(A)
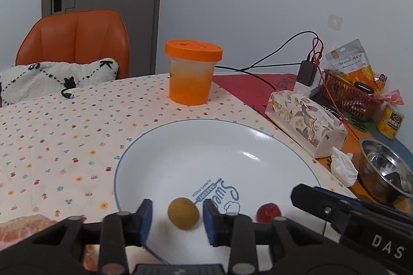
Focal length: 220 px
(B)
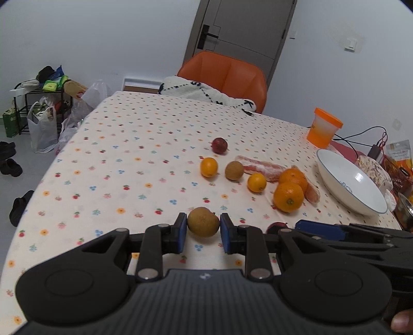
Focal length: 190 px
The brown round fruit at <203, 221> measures 2.7 centimeters across.
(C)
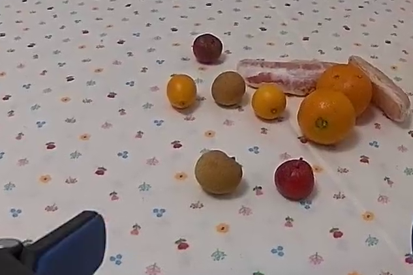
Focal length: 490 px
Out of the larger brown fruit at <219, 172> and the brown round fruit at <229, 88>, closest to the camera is the larger brown fruit.
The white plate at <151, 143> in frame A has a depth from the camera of 23.9 centimeters.
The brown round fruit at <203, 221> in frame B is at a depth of 14.7 centimeters.
